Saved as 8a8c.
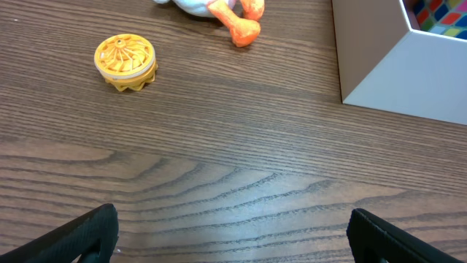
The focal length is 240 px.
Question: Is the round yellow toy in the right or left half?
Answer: left

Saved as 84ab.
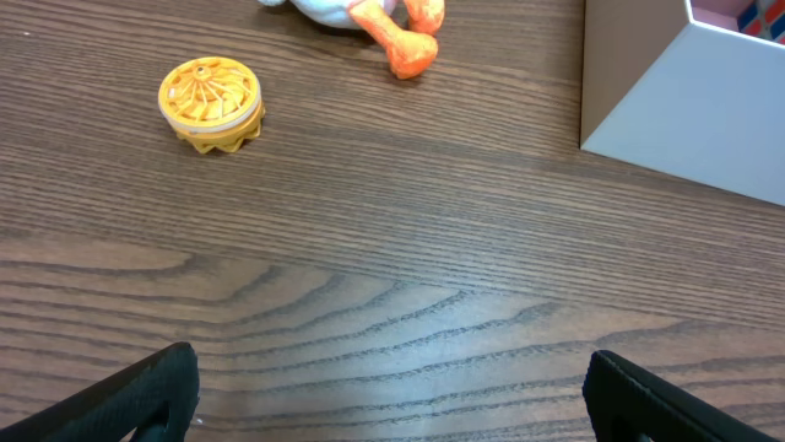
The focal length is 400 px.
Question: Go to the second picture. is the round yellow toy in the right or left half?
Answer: left

